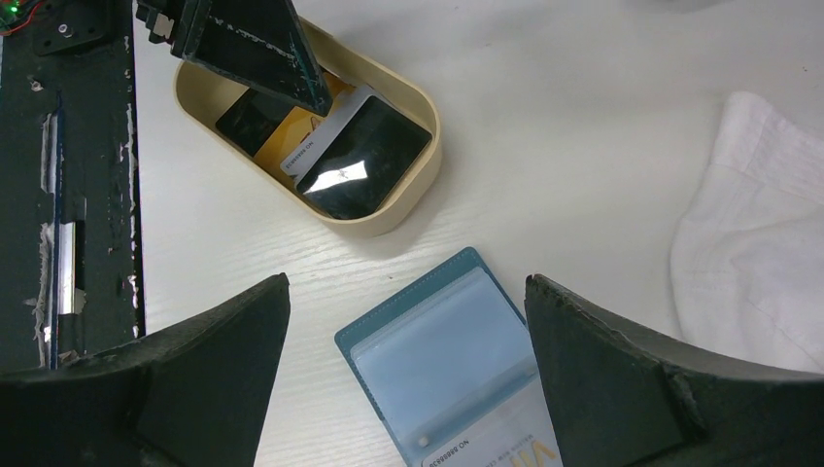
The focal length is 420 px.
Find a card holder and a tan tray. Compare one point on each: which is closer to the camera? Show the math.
Card holder: at (436, 349), depth ~ 24.5 cm
Tan tray: at (207, 92), depth ~ 30.8 cm
Depths: 24.5 < 30.8
Closer to the camera: card holder
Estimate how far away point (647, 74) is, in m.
0.287
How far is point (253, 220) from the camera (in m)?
0.295
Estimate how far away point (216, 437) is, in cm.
9.3
